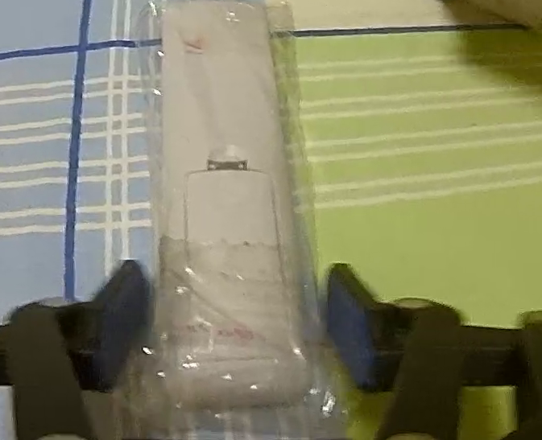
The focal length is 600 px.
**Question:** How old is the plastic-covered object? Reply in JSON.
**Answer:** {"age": null, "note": "can't tell from the photo"}

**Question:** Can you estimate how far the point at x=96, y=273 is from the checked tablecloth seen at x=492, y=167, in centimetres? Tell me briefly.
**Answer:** Around 13.3 centimeters, point to point.

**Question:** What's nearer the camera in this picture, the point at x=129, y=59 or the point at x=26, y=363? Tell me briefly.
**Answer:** The point at x=26, y=363, by the look of it.

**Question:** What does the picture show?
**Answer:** A pale remote control, back side up in a clear plastic cover, lies on a blue and green checked cloth between two dark gripper fingers.

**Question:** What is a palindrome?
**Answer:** A palindrome is a word or phrase that reads the same forwards and backwards, such as "level".

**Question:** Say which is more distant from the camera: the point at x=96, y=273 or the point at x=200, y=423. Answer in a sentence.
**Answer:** The point at x=96, y=273 is deeper.

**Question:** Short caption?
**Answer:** Wrapped remote on checked cloth

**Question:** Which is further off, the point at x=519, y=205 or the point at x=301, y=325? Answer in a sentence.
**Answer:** The point at x=519, y=205 is the farther one.

